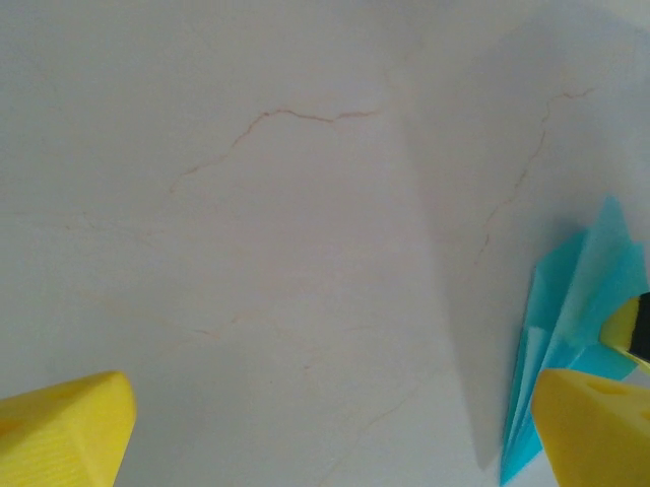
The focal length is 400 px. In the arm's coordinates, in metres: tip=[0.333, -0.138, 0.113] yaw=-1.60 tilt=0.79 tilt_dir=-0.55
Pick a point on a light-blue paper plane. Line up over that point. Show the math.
Light-blue paper plane: pixel (585, 279)
Where the gripper would land: (235, 362)
Error right in the image ≈ 0.242 m
Error up in the image ≈ 0.046 m
Image right, in the arm's axes = (cos(yaw), sin(yaw)) = (cos(-1.60), sin(-1.60)) = (-0.029, -1.000)
Image up, in the arm's axes = (-sin(yaw), cos(yaw)) = (1.000, -0.029)
Move = error right × image right + error up × image up = 0.242 × (-0.029, -1.000) + 0.046 × (1.000, -0.029) = (0.039, -0.243) m
Target = tip + move = (0.333, -0.138) + (0.039, -0.243) = (0.372, -0.381) m
Length of the move = √(0.039² + (-0.243)²) = 0.246 m
Lined up already (within 0.02 m)? 0.246 ≥ 0.02, so no
